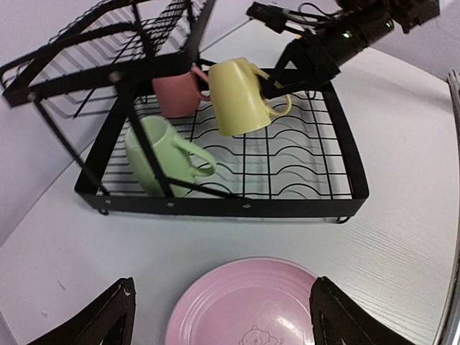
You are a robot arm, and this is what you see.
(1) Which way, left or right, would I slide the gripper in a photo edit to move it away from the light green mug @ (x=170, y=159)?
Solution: right
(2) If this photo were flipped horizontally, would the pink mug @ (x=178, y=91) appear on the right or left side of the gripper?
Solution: right
